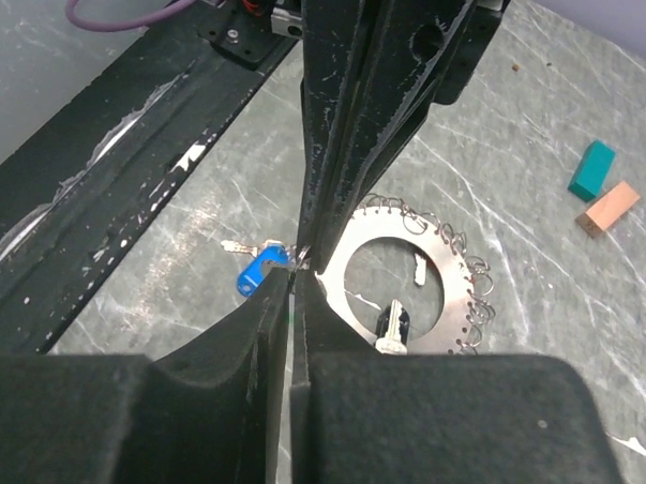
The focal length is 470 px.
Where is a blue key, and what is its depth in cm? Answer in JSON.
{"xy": [272, 256], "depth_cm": 36.7}
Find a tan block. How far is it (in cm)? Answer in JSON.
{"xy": [613, 205], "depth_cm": 45.6}
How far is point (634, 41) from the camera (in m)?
0.636
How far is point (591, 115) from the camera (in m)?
0.535
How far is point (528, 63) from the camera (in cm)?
55.5
